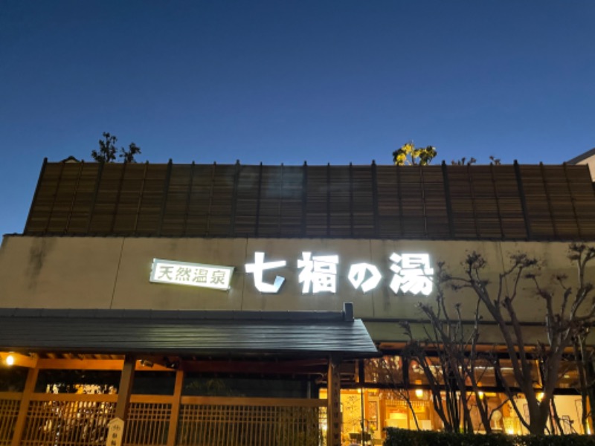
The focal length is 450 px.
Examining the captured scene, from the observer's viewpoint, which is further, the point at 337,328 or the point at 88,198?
the point at 88,198

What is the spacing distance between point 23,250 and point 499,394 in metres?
14.4

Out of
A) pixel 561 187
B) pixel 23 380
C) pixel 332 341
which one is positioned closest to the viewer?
pixel 332 341

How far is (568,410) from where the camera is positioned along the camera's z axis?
12.4 m

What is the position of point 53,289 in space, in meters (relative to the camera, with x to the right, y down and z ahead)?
(-6.95, 1.89, 12.85)

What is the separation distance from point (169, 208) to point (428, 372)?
29.2 ft

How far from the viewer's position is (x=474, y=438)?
658cm

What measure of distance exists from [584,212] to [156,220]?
1284 centimetres

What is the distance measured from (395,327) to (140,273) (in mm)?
7252

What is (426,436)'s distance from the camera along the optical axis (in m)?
6.90

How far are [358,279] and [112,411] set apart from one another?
6796mm

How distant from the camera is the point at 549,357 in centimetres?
730

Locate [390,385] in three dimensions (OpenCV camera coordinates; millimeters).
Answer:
(2591, 4511, 12547)

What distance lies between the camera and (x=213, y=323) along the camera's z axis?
32.8 ft

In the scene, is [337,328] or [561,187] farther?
[561,187]

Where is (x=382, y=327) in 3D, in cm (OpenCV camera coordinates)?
(225, 276, 1195)

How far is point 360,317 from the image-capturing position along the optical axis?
1212cm

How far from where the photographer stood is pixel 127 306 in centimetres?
1245

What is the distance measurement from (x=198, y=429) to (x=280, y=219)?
20.0 feet

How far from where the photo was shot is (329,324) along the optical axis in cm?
977

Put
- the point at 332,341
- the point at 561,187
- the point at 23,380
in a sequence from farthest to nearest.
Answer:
the point at 561,187 > the point at 23,380 > the point at 332,341

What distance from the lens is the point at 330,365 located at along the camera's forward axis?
8906mm

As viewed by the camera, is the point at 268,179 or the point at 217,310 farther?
the point at 268,179
